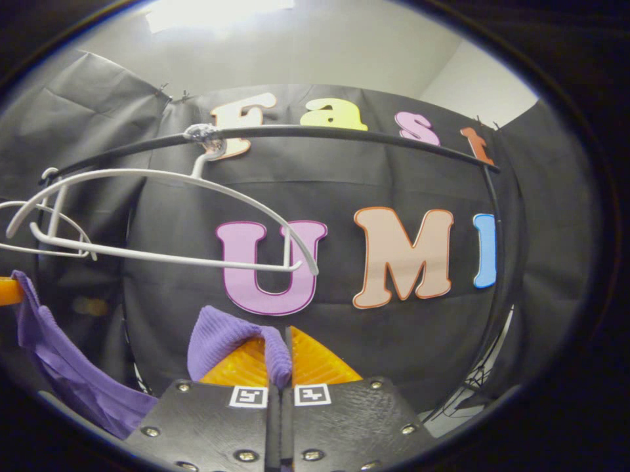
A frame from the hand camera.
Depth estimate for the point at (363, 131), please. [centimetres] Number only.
24.2

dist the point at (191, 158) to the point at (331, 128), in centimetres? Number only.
56.7

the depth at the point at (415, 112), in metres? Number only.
0.717

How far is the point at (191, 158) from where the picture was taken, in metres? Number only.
0.572

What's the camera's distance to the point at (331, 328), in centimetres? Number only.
50.4

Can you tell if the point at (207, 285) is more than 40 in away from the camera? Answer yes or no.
No

